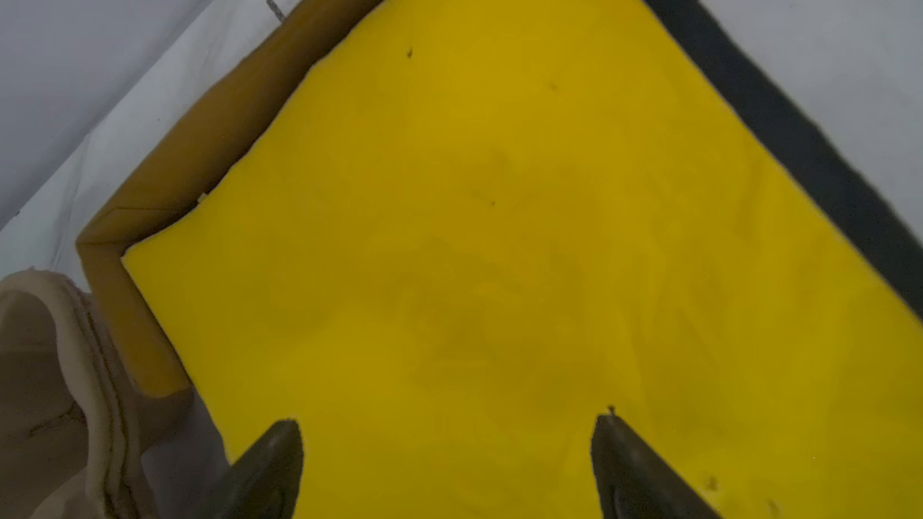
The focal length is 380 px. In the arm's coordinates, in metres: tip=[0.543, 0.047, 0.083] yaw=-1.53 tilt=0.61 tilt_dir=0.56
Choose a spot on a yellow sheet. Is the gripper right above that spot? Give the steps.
Yellow sheet: pixel (507, 237)
Going straight down, the gripper lands at: (464, 399)
Gap right in the image ≈ 0.014 m
Gap up in the image ≈ 0.047 m
Image right, in the arm's axes = (cos(yaw), sin(yaw)) = (cos(-1.53), sin(-1.53)) = (0.041, -0.999)
Image up, in the arm's axes = (-sin(yaw), cos(yaw)) = (0.999, 0.041)
Move = gap right × image right + gap up × image up = 0.014 × (0.041, -0.999) + 0.047 × (0.999, 0.041) = (0.048, -0.012) m
New position = tip + move = (0.543, 0.047) + (0.048, -0.012) = (0.591, 0.035) m
Length of the move = √(0.048² + (-0.012)²) = 0.049 m
Lined up (within 0.02 m)? 0.049 ≥ 0.02, so no
